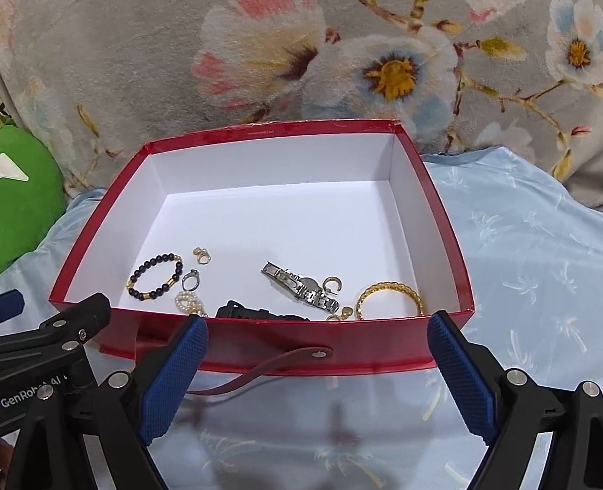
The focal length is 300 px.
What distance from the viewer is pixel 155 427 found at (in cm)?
6.6

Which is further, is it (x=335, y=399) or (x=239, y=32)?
(x=239, y=32)

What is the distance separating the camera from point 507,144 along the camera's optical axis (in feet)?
1.226

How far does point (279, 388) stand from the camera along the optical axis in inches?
8.60

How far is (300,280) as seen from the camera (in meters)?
0.278

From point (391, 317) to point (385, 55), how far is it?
302 millimetres

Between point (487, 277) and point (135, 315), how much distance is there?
331 mm

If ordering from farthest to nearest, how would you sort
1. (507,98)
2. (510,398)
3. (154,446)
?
1. (507,98)
2. (154,446)
3. (510,398)

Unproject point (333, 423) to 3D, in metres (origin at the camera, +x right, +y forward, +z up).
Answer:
(0.022, 0.192, -0.132)

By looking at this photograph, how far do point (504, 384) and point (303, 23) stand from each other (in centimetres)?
37.2

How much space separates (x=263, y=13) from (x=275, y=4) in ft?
0.062

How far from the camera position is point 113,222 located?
11.21 inches

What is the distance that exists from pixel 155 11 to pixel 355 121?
0.297 m

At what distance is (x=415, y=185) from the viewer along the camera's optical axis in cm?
26.9

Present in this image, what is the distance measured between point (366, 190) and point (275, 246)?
13.8 cm

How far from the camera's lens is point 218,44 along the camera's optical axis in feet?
0.976

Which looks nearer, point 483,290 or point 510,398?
point 510,398

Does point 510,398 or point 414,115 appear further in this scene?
point 414,115

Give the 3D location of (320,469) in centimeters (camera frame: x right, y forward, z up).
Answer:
(1.1, 16.4, -15.6)

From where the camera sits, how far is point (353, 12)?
265mm

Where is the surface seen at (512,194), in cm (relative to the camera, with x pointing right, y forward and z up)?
(29.4, 33.8, 7.0)

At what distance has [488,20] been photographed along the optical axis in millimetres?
236

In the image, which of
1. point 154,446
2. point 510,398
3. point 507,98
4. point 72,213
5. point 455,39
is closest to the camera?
point 510,398
